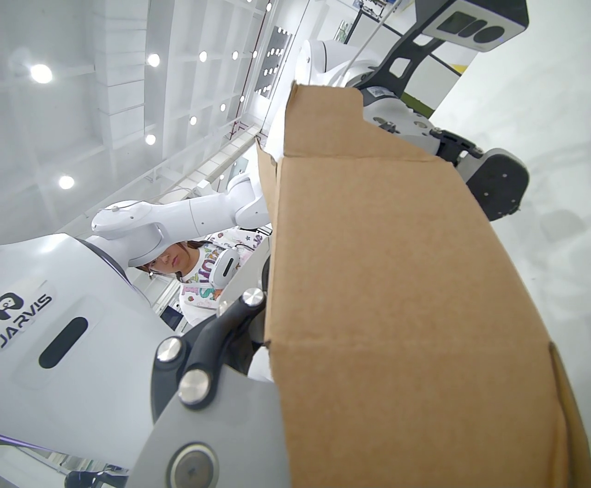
- How far is it from the carton near (x=393, y=287) over to point (x=359, y=134) in m?
- approximately 0.08 m
- What's the difference between how far point (x=185, y=183) is and how far point (x=94, y=183) is from the camera in m?
- approximately 1.44 m
- Nearer to camera: the carton near (x=393, y=287), or point (x=359, y=134)?
- the carton near (x=393, y=287)
- How far into the scene is point (x=359, y=281), counting from the camera in m?
- approximately 0.07 m
- depth check: point (x=233, y=157) vs point (x=326, y=290), which is farther
- point (x=233, y=157)
